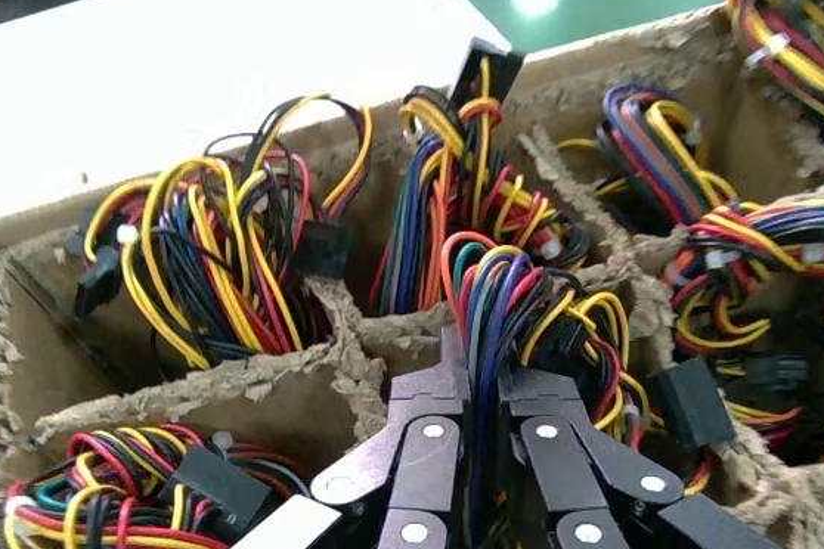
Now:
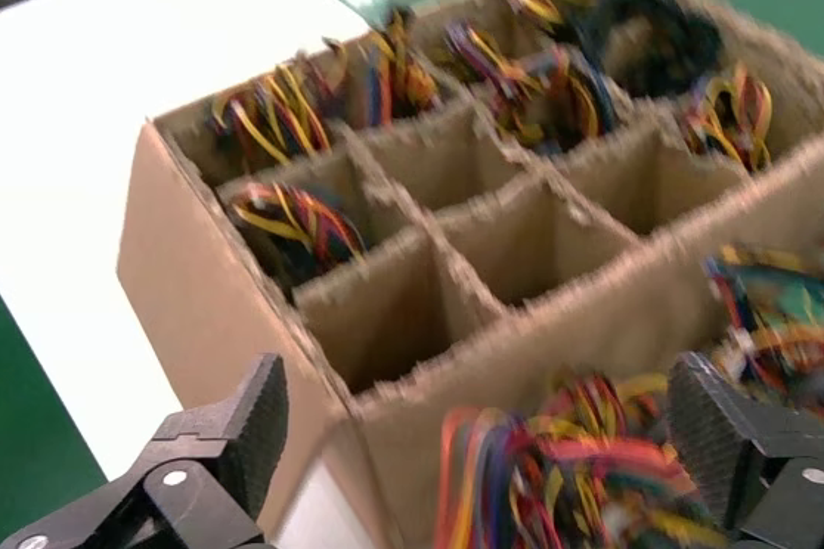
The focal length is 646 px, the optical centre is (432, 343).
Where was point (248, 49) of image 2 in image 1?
[345, 69]
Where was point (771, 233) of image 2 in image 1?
out of view
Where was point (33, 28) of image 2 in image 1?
[112, 21]
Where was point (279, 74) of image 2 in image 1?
[208, 175]
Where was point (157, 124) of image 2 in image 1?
out of view
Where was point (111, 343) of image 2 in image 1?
hidden
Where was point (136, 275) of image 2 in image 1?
out of view
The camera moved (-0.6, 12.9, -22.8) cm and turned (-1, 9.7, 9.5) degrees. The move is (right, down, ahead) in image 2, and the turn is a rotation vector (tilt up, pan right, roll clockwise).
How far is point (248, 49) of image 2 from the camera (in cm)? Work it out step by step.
In image 1: (345, 69)
Lens distortion: small
Corrected for the turn = (345, 69) rotated by (1, -9.7, -9.5) degrees = (181, 71)
Disparity in x = 181 - 248 = -67 px
Pixels from centre = 181 - 432 = -251 px
Depth = (focal length × move right - pixels from centre × move ahead) / disparity = (646 × (-0.6) - (-251) × (-22.8)) / (-67) = (-387.6 - 5722.8) / (-67) = -6110.4 / (-67) = 91.2 cm
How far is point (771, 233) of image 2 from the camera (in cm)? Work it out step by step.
In image 1: out of view, so can't triangulate
Depth by eye ≈ 38.4 cm
